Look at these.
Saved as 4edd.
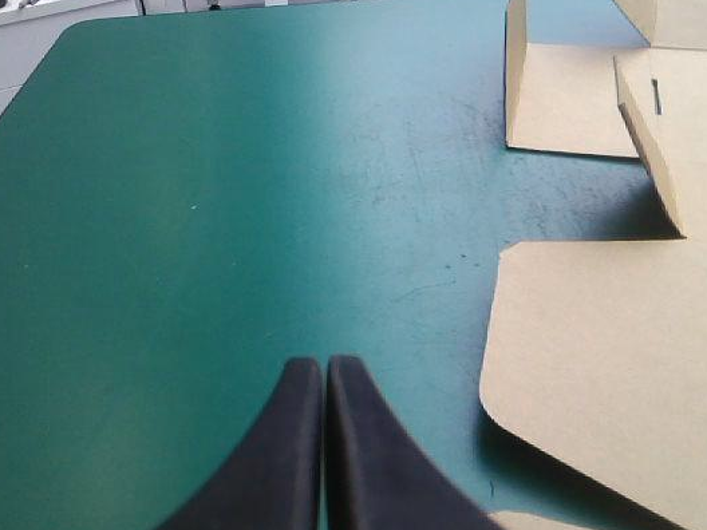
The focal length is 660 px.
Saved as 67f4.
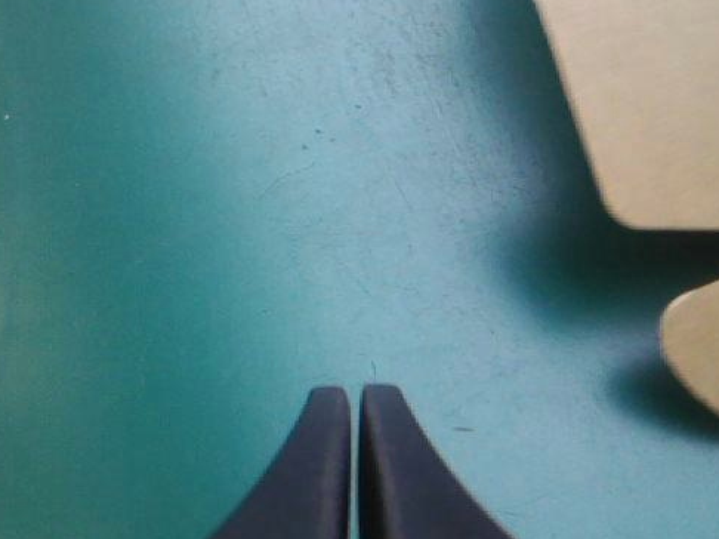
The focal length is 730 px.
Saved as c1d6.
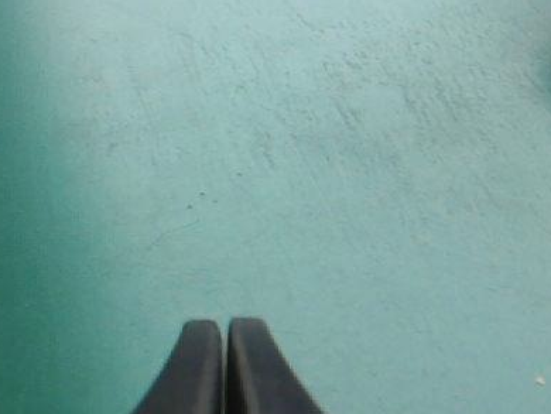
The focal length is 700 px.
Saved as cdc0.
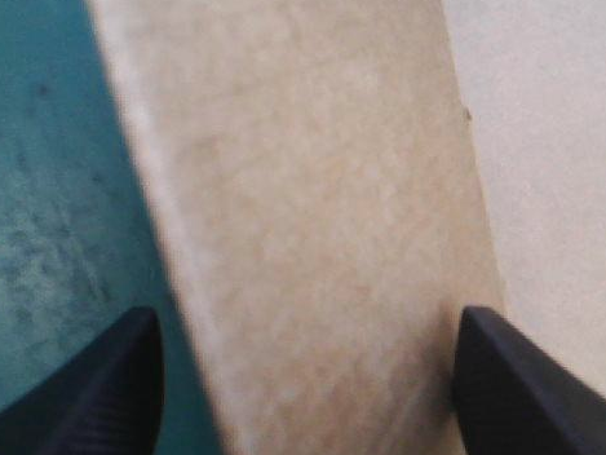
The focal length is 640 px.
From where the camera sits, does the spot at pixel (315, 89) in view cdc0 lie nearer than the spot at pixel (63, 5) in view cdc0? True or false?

true

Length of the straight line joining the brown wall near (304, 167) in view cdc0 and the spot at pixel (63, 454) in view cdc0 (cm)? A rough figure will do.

5 centimeters

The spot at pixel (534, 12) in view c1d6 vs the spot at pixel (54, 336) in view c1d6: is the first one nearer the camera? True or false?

false

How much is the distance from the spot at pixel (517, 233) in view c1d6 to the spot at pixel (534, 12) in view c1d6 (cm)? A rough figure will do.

26 centimeters

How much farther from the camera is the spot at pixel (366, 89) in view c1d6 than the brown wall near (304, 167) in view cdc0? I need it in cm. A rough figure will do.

44 centimeters

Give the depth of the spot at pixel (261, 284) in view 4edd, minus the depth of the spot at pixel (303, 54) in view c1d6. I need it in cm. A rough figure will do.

-16 centimeters

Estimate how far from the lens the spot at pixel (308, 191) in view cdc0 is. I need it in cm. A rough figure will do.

9 centimeters

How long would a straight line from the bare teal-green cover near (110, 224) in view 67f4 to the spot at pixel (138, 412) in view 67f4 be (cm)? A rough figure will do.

11 centimeters

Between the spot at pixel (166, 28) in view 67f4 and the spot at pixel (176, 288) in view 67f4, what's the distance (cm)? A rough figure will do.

19 centimeters

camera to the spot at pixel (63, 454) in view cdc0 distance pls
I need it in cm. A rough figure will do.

8 centimeters

